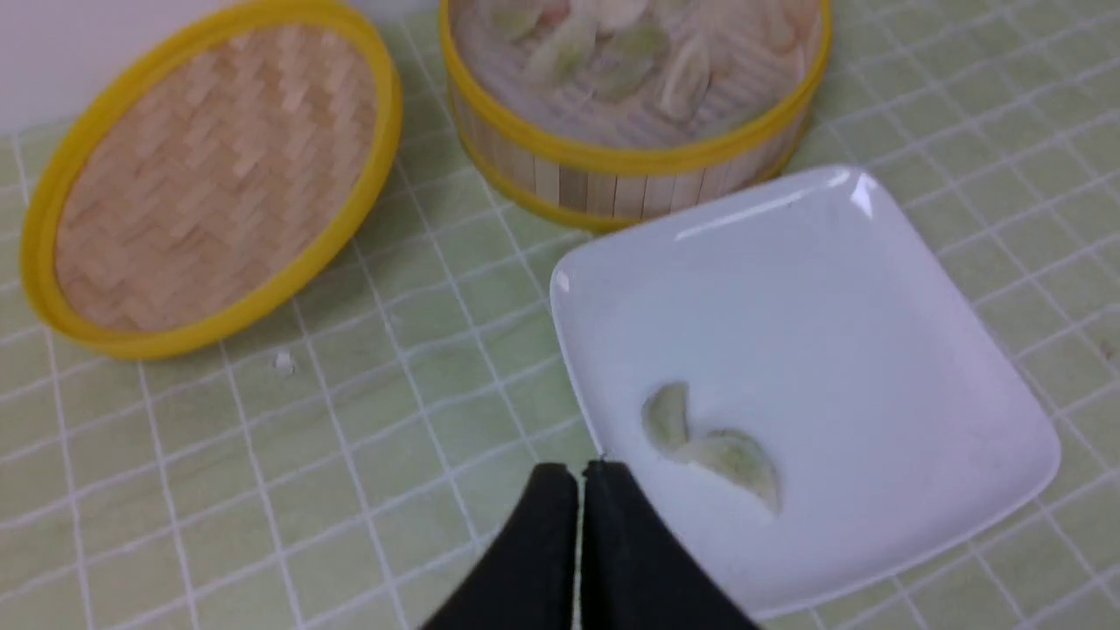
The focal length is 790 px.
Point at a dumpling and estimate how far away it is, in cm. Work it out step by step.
Pixel: (662, 409)
Opposite edges: (664, 454), (665, 385)
Span in pixels = sqrt((665 - 664)^2 + (454 - 385)^2) = 69 px
Real span ≈ 4.2 cm
Distance from the camera = focal length * real span / span in pixels = 790 * 4.2 / 69 = 48.1 cm
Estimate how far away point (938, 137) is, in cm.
56.2
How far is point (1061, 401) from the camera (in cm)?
46.5
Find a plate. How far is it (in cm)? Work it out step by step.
Pixel: (775, 298)
Opposite edges: (672, 216), (915, 564)
Span in pixels = sqrt((915 - 672)^2 + (564 - 216)^2) = 424 px
Real span ≈ 24.2 cm
Distance from the camera = focal length * real span / span in pixels = 790 * 24.2 / 424 = 45.1 cm
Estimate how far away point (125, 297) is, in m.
0.480
